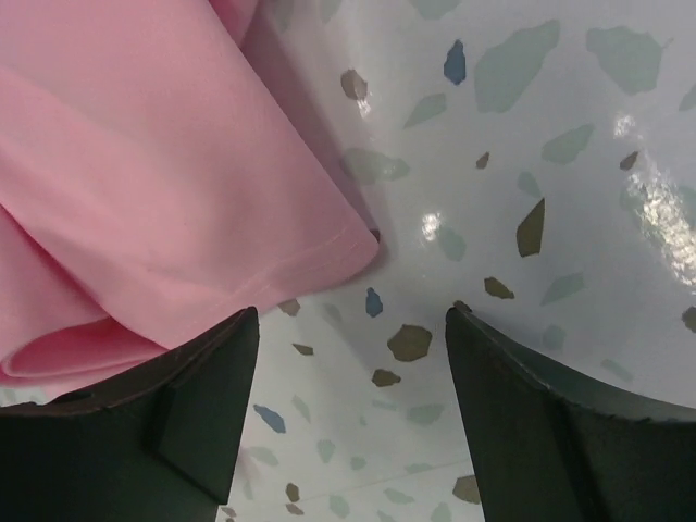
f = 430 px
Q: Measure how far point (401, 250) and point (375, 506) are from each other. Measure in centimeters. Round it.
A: roughly 13cm
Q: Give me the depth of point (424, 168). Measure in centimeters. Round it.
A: roughly 14cm
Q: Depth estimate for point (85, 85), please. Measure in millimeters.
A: roughly 130mm
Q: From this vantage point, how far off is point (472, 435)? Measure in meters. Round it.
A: roughly 0.12m
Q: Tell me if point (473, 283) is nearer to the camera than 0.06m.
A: no
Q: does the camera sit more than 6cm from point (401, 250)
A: yes
